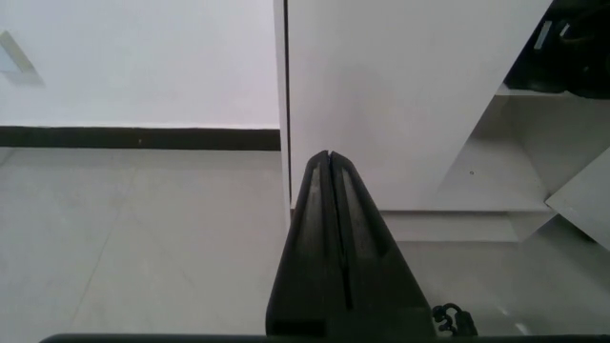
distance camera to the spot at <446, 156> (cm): 39.8
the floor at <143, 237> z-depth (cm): 58.0
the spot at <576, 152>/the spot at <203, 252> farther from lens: spot at <203, 252>
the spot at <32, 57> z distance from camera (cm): 54.9
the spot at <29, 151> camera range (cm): 69.3
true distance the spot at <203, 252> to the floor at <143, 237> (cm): 12.0
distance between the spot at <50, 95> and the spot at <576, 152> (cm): 90.8
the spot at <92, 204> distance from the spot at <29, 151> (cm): 23.7
